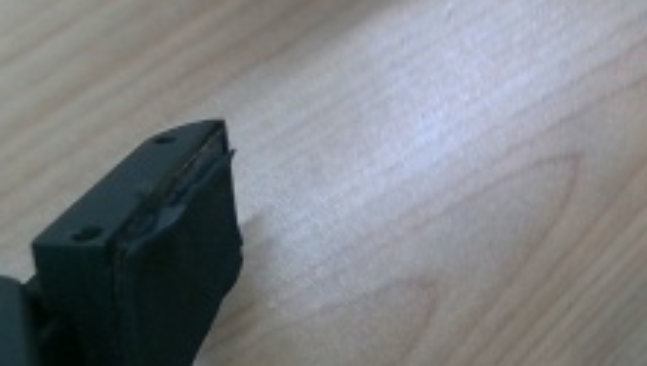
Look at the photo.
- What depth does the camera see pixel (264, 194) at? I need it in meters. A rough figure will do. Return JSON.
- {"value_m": 0.12}
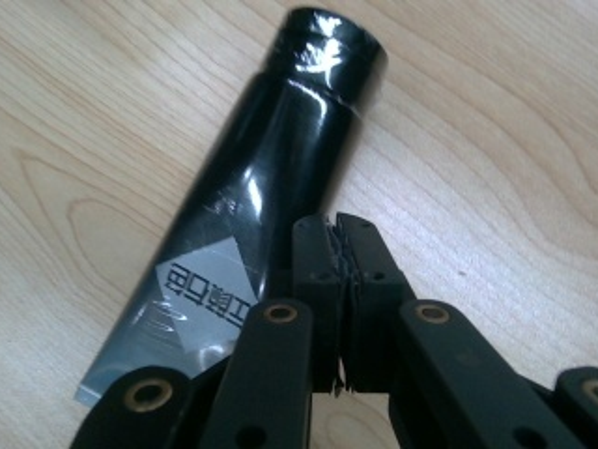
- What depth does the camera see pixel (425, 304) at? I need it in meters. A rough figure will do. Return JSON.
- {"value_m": 0.07}
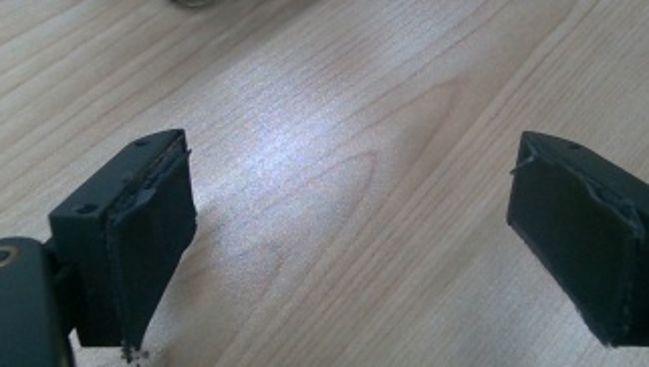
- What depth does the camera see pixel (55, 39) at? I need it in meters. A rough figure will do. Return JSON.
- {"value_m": 0.13}
